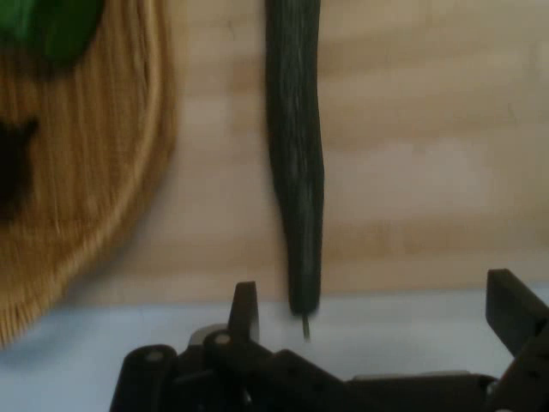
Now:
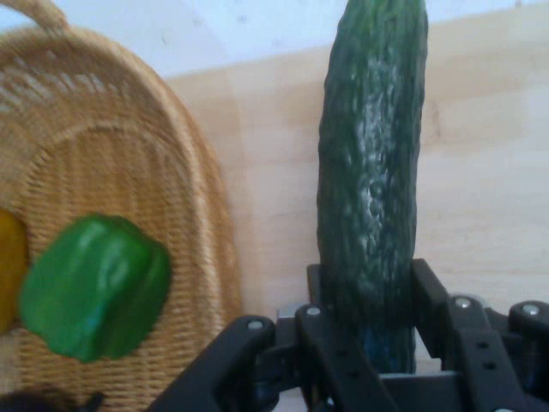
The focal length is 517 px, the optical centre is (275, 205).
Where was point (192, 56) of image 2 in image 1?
out of view
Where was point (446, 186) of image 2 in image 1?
out of view
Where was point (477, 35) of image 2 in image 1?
out of view
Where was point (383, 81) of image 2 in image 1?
out of view
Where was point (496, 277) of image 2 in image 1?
out of view
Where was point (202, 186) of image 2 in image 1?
out of view
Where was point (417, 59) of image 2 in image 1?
out of view
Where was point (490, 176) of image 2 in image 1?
out of view
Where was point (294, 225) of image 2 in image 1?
out of view
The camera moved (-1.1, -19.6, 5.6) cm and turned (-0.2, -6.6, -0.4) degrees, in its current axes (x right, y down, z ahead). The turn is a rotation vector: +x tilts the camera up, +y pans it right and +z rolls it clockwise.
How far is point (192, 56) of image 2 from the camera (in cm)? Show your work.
Match in image 1: out of view, so can't triangulate
Depth ≈ 36.1 cm
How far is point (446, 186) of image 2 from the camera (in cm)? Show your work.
Match in image 1: out of view, so can't triangulate
Depth ≈ 29.6 cm
